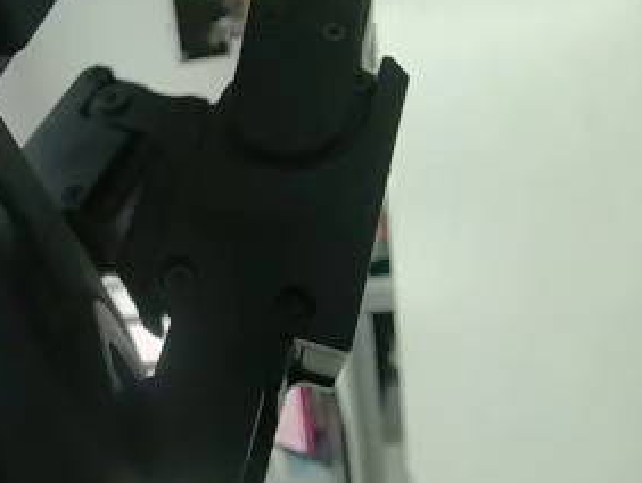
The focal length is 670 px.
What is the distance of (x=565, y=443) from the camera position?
1.228 feet

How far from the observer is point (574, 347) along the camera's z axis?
1.121 ft

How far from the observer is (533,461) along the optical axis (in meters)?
0.429

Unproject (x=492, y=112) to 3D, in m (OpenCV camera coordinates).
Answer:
(0.089, -0.069, 0.388)

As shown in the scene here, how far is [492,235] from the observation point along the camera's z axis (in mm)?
428

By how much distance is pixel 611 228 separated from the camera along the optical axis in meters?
0.284

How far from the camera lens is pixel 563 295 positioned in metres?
0.342

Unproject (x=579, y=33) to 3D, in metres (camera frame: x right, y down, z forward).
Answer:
(0.094, -0.079, 0.278)

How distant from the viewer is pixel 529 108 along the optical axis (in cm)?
34.0

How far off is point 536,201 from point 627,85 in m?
0.103

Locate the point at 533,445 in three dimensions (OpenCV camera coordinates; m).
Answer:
(0.113, 0.111, 0.425)

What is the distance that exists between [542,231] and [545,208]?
0.045 feet

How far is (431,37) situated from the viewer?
47.5cm

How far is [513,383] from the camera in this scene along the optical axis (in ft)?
1.437

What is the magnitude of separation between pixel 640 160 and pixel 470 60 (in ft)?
0.555
